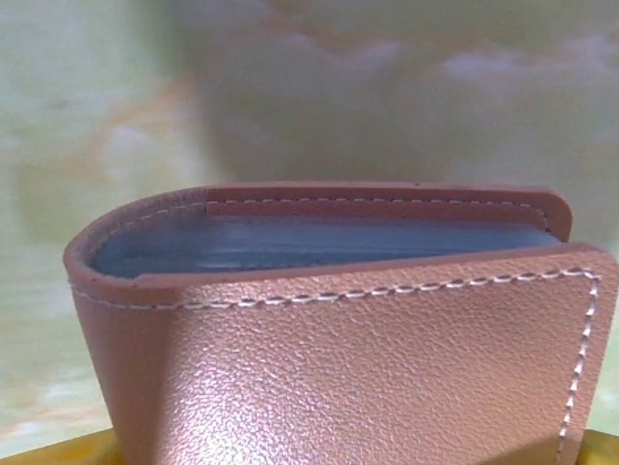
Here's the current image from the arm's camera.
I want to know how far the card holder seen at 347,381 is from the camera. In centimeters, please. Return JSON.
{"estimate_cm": 6.3}
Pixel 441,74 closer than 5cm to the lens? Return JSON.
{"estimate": false}
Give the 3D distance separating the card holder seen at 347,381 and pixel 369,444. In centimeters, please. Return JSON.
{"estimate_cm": 1.1}
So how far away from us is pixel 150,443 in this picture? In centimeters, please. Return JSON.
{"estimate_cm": 6.6}
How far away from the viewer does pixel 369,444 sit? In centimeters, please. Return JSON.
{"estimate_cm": 6.6}
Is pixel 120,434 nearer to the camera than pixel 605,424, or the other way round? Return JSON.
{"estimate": "pixel 120,434"}
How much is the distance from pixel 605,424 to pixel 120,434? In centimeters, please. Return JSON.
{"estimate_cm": 12.5}
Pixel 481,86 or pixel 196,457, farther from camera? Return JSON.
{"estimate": "pixel 481,86"}
